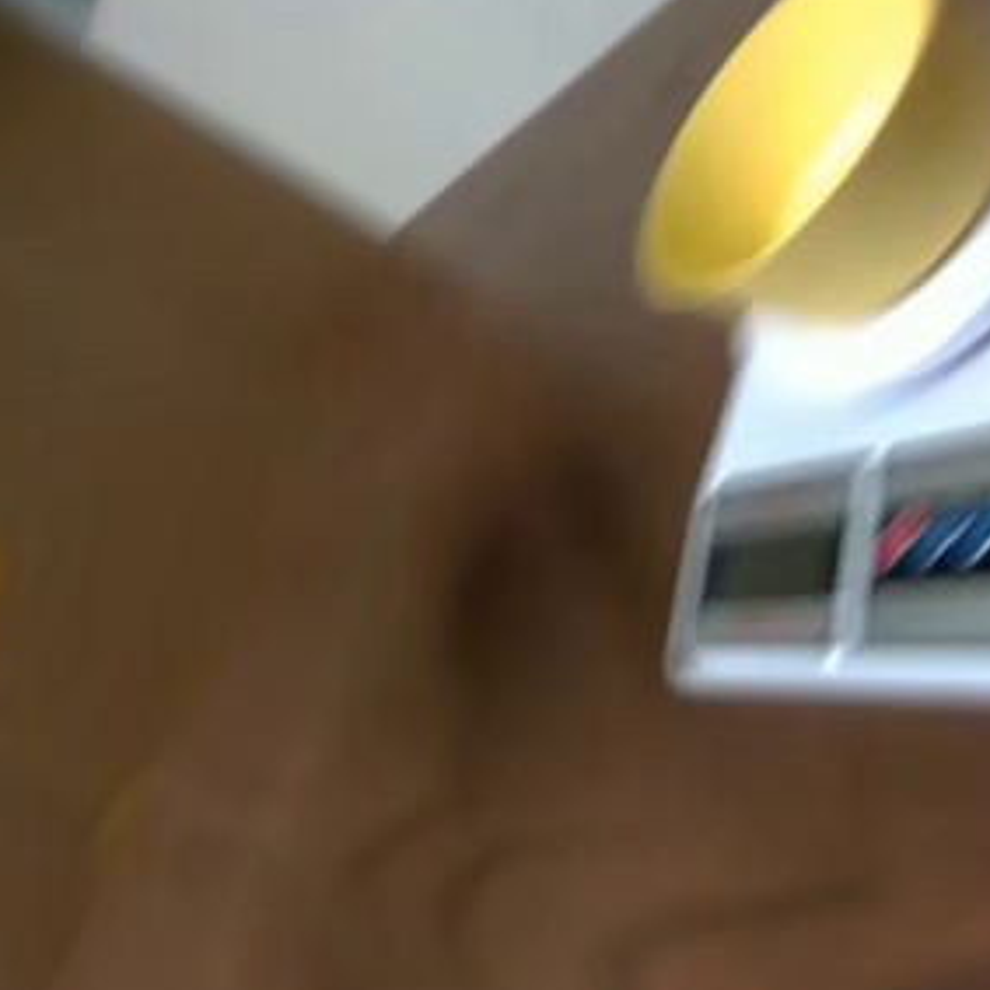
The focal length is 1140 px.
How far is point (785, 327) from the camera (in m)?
0.351
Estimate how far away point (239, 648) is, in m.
0.843
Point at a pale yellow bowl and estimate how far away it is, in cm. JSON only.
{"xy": [771, 176], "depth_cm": 37.4}
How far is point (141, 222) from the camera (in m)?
1.062
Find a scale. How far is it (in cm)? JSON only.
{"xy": [928, 522], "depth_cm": 28.4}
